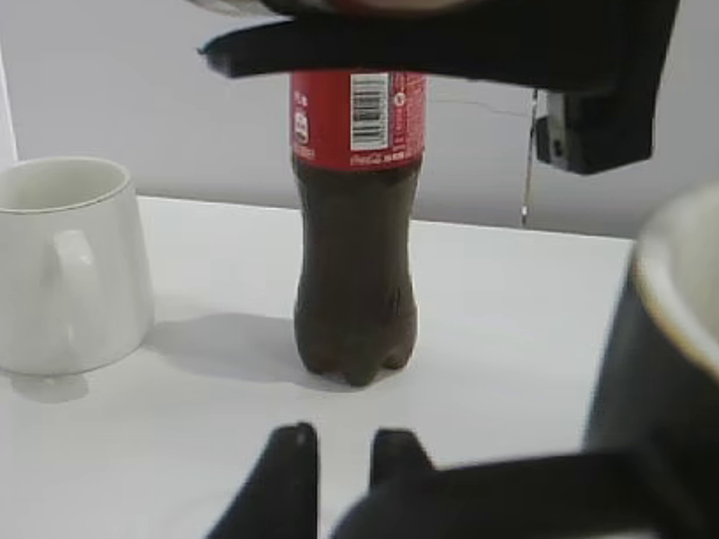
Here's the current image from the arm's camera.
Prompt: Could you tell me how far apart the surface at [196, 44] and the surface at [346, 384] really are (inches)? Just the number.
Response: 12.6

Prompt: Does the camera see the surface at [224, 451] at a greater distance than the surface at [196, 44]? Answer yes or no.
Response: No

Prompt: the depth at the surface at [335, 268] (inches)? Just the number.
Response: 16.1

